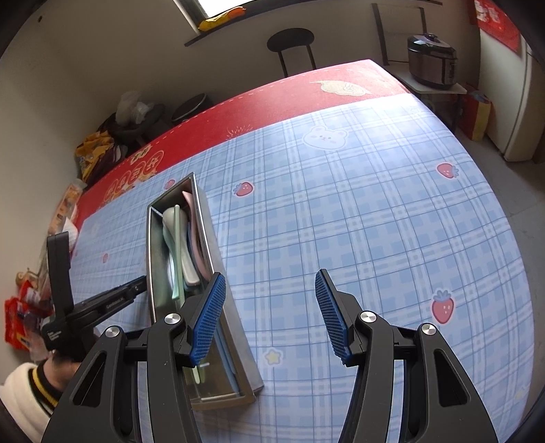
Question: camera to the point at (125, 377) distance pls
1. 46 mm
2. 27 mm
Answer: 1. 46 mm

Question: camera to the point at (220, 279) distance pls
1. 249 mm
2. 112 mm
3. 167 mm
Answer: 2. 112 mm

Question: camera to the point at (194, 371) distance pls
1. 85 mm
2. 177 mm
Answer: 2. 177 mm

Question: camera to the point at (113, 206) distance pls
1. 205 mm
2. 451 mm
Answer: 2. 451 mm

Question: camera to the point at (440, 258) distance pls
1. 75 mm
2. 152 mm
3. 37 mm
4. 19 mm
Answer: 2. 152 mm

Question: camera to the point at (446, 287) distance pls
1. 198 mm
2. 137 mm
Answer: 2. 137 mm

